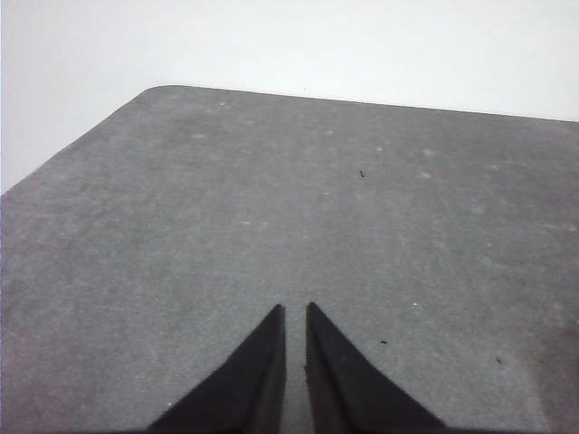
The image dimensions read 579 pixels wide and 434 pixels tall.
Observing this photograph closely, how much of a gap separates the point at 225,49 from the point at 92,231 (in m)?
0.440

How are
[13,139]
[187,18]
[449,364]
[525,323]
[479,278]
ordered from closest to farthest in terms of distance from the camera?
1. [449,364]
2. [525,323]
3. [479,278]
4. [187,18]
5. [13,139]

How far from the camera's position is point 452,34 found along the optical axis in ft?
2.109

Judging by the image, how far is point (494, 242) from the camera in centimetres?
37.7

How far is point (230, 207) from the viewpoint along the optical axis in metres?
0.395

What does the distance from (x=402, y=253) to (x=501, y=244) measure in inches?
3.87

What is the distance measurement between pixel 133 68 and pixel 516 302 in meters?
0.662

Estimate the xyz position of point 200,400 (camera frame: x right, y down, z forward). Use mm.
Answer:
(-17, 33, 74)

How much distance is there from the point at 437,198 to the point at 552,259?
0.122m

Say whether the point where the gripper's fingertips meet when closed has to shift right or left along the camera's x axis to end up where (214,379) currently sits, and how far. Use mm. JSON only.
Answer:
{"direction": "left", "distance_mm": 17}

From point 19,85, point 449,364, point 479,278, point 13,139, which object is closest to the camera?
point 449,364

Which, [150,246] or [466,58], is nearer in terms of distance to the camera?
[150,246]

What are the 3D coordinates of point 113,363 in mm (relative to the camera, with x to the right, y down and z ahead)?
(-107, 86, 242)

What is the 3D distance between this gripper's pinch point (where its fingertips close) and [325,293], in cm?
18.4

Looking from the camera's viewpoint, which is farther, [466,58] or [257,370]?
[466,58]

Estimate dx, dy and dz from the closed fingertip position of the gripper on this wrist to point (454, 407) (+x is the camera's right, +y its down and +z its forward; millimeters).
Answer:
(88, 78, 110)

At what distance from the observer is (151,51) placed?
67.9 cm

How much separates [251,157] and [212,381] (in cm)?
42.8

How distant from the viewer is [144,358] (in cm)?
24.7

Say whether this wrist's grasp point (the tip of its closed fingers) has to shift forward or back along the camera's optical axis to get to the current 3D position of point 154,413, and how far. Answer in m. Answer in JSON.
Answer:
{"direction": "forward", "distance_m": 0.096}

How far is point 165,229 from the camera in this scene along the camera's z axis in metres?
0.359

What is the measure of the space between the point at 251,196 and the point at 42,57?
0.518 metres

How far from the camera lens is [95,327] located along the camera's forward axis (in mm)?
263

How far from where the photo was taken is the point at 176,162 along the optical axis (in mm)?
468

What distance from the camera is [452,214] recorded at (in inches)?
16.29

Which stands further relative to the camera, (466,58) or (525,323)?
(466,58)

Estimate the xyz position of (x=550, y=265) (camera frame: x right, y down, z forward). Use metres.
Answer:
(0.217, 0.041, 0.353)
